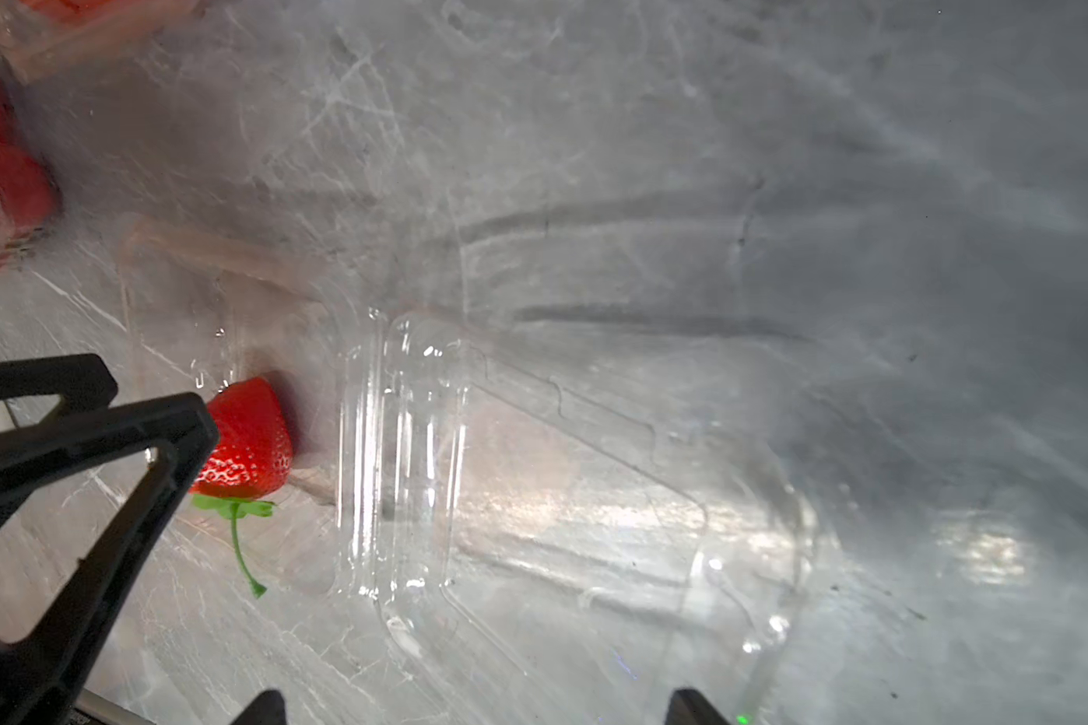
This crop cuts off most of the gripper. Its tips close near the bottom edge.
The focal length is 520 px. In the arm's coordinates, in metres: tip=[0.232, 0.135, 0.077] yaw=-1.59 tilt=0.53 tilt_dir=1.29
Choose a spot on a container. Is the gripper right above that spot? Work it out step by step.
Container: pixel (573, 543)
Where the gripper would land: (597, 539)
Gap right in the image ≈ -0.007 m
Gap up in the image ≈ -0.003 m
Image right, in the arm's axes = (cos(yaw), sin(yaw)) = (cos(-1.59), sin(-1.59)) = (-0.019, -1.000)
Image up, in the arm's axes = (-sin(yaw), cos(yaw)) = (1.000, -0.019)
Move = gap right × image right + gap up × image up = -0.007 × (-0.019, -1.000) + (-0.003) × (1.000, -0.019) = (-0.003, 0.007) m
New position = tip + move = (0.232, 0.135) + (-0.003, 0.007) = (0.229, 0.142) m
Length of the move = √((-0.003)² + 0.007²) = 0.008 m
Lined up (within 0.02 m)? 0.008 < 0.02, so yes
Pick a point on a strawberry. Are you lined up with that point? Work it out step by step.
Strawberry: pixel (247, 468)
Where the gripper would land: (597, 539)
Gap right in the image ≈ -0.117 m
Gap up in the image ≈ 0.005 m
Image right, in the arm's axes = (cos(yaw), sin(yaw)) = (cos(-1.59), sin(-1.59)) = (-0.019, -1.000)
Image up, in the arm's axes = (-sin(yaw), cos(yaw)) = (1.000, -0.019)
Move = gap right × image right + gap up × image up = -0.117 × (-0.019, -1.000) + 0.005 × (1.000, -0.019) = (0.007, 0.117) m
New position = tip + move = (0.232, 0.135) + (0.007, 0.117) = (0.239, 0.252) m
Length of the move = √(0.007² + 0.117²) = 0.117 m
Lined up (within 0.02 m)? 0.117 ≥ 0.02, so no
